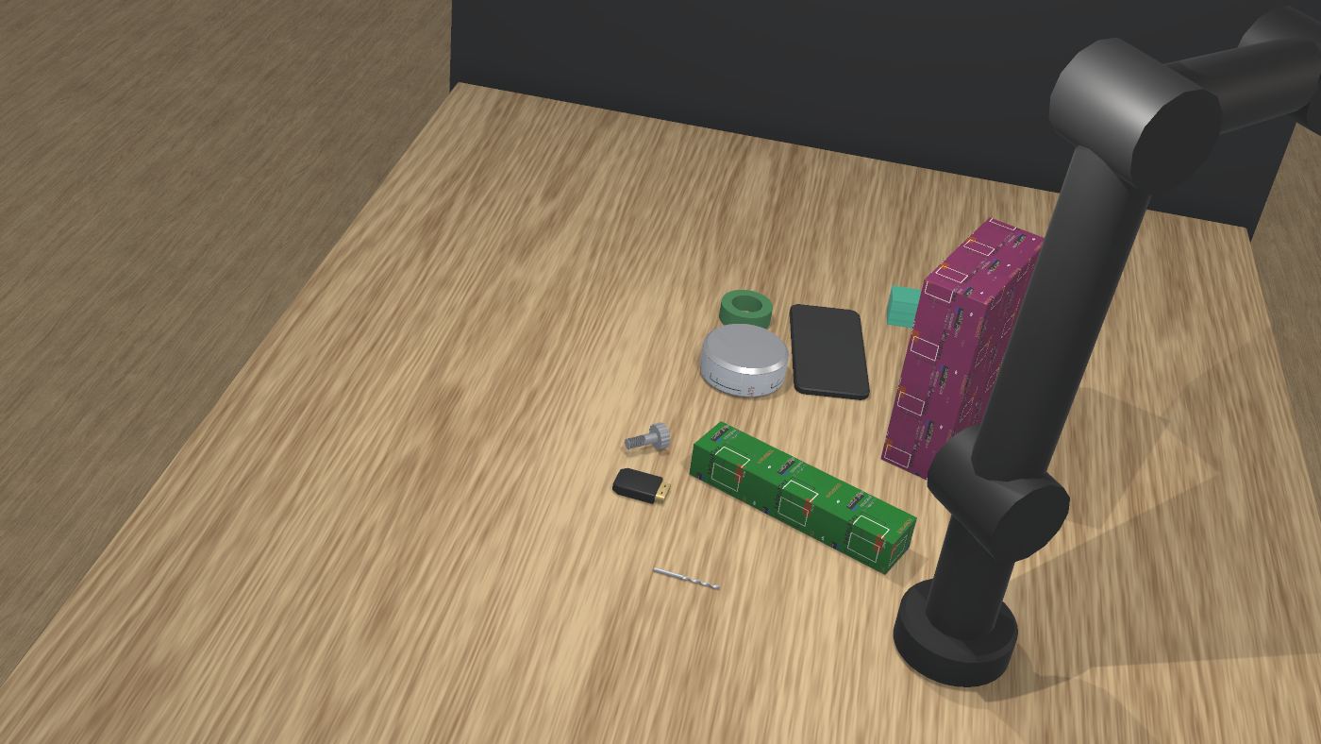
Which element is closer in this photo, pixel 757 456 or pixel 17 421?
pixel 757 456

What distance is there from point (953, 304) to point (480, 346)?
473mm

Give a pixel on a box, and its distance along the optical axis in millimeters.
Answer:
(959, 342), 1316 millimeters

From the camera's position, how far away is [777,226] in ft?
5.781

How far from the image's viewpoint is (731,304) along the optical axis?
1.578 metres

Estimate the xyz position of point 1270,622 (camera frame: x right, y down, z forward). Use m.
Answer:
(0.518, 0.213, 1.294)

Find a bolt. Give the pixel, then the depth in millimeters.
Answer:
(654, 437), 1387 millimeters

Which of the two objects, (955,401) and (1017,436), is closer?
(1017,436)

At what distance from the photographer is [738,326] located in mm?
1517

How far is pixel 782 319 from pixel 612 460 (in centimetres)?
31.1

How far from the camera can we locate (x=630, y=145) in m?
1.887

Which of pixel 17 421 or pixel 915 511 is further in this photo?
pixel 17 421

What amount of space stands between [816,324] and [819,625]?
435 millimetres

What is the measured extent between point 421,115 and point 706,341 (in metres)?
2.198

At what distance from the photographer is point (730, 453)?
1345mm

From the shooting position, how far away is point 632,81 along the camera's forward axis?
1.935 metres

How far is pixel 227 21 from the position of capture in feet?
12.598

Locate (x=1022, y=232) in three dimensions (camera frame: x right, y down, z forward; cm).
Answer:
(33.1, -12.7, 139.3)

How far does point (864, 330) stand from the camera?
159.9 cm
